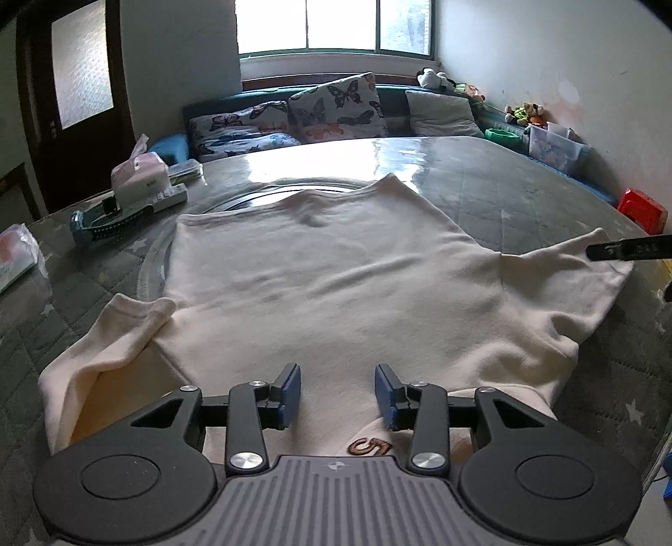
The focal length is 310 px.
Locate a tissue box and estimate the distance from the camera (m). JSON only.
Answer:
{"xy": [139, 177], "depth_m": 0.355}

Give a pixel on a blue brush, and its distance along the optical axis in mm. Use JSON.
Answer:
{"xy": [109, 223], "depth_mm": 318}

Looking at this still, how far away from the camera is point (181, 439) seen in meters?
0.063

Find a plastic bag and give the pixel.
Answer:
(17, 256)

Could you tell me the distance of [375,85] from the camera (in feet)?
5.887

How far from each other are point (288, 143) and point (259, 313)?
164.6 cm

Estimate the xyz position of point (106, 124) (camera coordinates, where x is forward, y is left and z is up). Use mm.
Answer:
(1508, 1659, 1222)

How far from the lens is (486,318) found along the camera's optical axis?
0.653 ft

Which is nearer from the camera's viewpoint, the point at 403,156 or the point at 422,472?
the point at 422,472

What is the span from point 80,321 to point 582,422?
39.5 cm

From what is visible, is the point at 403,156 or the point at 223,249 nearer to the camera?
the point at 223,249

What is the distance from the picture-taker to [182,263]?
0.862ft

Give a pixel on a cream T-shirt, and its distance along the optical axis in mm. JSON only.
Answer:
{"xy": [336, 273], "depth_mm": 253}

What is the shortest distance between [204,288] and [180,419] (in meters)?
0.185

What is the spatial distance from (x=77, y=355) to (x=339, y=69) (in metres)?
2.973

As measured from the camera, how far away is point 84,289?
0.242 metres

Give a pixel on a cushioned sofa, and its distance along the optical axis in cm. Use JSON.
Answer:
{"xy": [328, 109], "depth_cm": 175.4}

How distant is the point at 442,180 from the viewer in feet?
1.382

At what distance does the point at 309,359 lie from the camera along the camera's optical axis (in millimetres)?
178

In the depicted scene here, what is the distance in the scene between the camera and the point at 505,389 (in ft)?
0.493

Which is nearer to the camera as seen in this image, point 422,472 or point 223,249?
point 422,472

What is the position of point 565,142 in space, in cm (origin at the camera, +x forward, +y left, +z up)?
(146.5, -149.9, 100.9)

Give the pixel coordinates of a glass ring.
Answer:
[294, 187]
